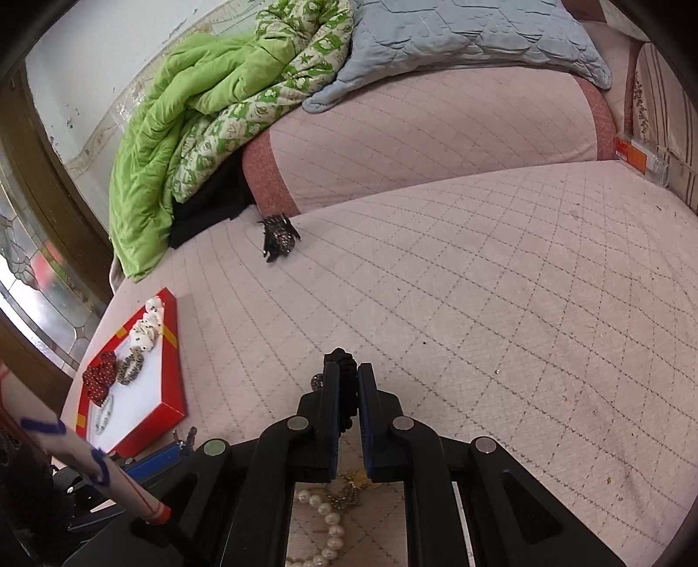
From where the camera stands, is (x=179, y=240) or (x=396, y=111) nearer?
(x=396, y=111)

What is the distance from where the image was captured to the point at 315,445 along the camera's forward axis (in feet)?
0.24

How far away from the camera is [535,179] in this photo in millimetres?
298

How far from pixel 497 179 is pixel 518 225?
13.3 centimetres

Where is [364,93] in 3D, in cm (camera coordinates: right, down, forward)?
(3.3, -34.6, 34.7)

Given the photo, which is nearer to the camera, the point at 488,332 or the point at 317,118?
the point at 488,332

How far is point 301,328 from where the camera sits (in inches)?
10.14

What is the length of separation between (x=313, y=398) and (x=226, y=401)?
17.5 centimetres

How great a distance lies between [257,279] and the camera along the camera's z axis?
0.35 meters

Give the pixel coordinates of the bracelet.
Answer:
(345, 384)

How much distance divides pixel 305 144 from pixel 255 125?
109mm

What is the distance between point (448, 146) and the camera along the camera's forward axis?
1.181ft

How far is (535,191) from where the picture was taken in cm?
27.9

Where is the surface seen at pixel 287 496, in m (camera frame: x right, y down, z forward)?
(-0.015, 0.050, 0.055)

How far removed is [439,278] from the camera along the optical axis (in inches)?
9.47

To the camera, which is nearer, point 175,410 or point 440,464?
point 440,464

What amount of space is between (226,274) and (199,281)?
0.06 m

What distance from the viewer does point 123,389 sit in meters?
0.28
